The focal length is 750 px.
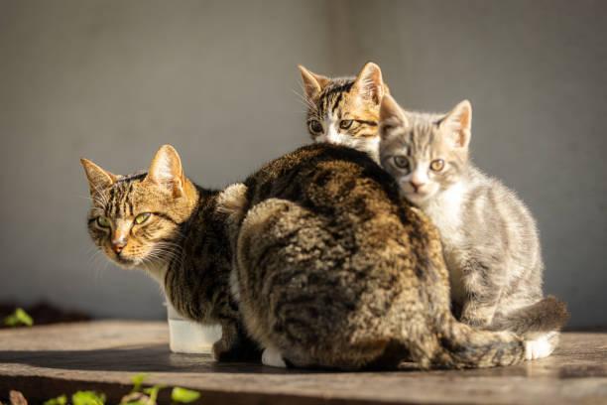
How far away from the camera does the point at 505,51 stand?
5.77 metres

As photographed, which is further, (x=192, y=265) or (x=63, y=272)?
(x=63, y=272)

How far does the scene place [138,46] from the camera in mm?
7277

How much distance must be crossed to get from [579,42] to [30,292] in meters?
5.78

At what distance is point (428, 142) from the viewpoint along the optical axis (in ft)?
9.11

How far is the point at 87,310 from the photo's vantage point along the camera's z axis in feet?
25.0

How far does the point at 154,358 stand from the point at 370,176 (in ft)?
4.85

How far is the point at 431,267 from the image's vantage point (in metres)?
2.60

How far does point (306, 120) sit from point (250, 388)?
80.1 inches

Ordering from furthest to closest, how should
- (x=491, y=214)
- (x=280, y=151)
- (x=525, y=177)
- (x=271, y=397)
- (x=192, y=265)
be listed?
(x=280, y=151)
(x=525, y=177)
(x=192, y=265)
(x=491, y=214)
(x=271, y=397)

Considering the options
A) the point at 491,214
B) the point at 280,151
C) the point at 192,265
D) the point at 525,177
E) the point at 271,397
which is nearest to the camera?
the point at 271,397

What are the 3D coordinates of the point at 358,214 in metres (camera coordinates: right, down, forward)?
(0.20, 0.04, 2.67)

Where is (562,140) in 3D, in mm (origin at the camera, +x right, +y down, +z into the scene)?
(1933, -462, 5578)

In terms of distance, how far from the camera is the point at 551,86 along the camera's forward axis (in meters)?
5.60

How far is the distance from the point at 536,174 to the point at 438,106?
94 cm

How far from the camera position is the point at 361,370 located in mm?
2648

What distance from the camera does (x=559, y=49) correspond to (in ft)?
18.2

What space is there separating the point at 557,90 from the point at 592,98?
25 cm

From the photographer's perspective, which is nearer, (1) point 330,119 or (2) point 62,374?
(2) point 62,374

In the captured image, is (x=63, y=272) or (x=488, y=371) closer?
(x=488, y=371)

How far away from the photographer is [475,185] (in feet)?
9.45

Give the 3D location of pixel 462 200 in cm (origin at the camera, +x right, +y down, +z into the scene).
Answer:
(59, -1, 279)

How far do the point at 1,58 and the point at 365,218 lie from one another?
20.6 feet
